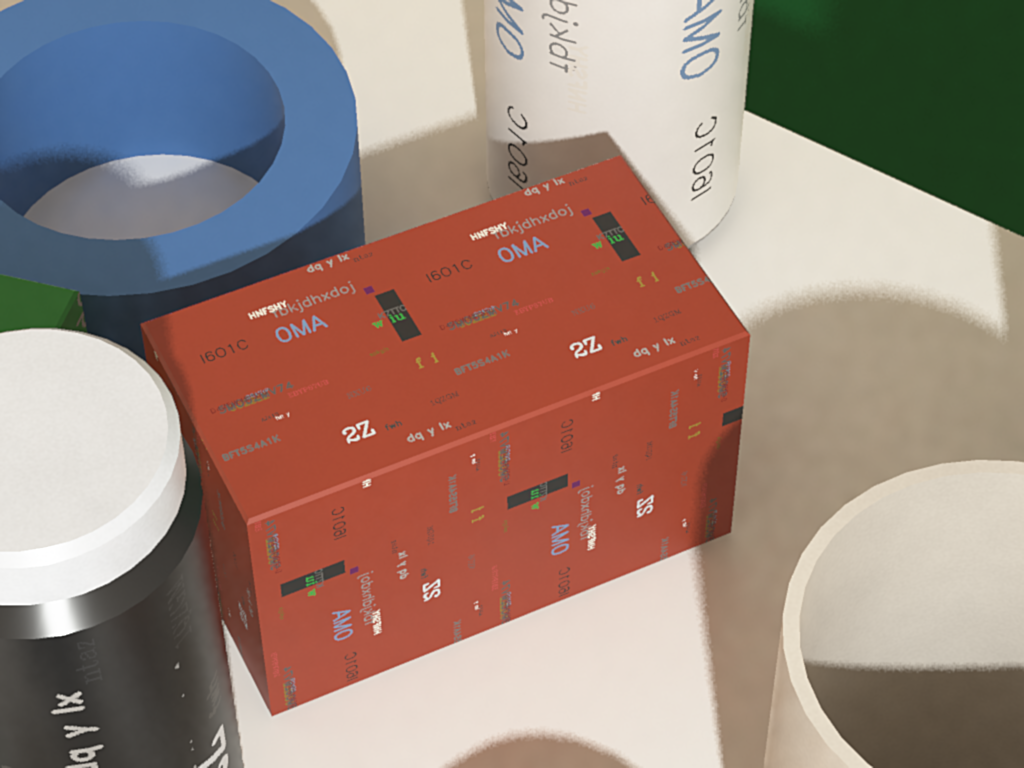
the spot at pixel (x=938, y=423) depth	66 centimeters
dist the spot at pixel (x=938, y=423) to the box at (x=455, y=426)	15 centimeters
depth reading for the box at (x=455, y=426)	57 centimeters
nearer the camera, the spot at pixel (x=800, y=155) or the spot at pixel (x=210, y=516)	the spot at pixel (x=210, y=516)
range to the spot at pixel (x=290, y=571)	57 centimeters
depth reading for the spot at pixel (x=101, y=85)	70 centimeters
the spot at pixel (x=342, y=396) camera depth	58 centimeters
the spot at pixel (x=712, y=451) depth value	61 centimeters
